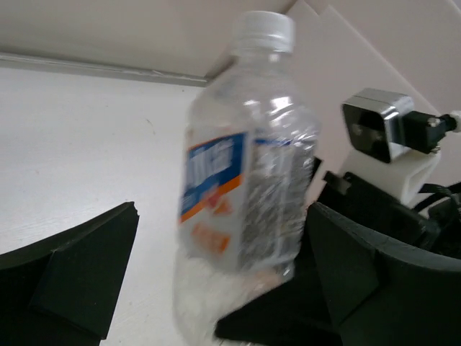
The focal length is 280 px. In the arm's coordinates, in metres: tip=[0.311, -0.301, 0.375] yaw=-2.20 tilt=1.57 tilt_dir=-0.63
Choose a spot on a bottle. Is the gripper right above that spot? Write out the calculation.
Bottle: pixel (252, 133)
Spot straight below the gripper: (221, 207)
Offset right in the image ≈ -0.011 m, ignoring height (the point only appears right of the landing spot because of the viewpoint)
Offset up in the image ≈ 0.014 m
Image right, in the arm's axes = (cos(yaw), sin(yaw)) = (cos(-2.20), sin(-2.20)) = (-0.589, -0.808)
Image up, in the arm's axes = (-sin(yaw), cos(yaw)) = (0.808, -0.589)
Move = offset right × image right + offset up × image up = -0.011 × (-0.589, -0.808) + 0.014 × (0.808, -0.589) = (0.018, 0.001) m
New position = tip + move = (0.311, -0.301) + (0.018, 0.001) = (0.329, -0.300) m
Length of the move = √(0.018² + 0.001²) = 0.018 m
Lined up (within 0.02 m)? 0.018 < 0.02, so yes
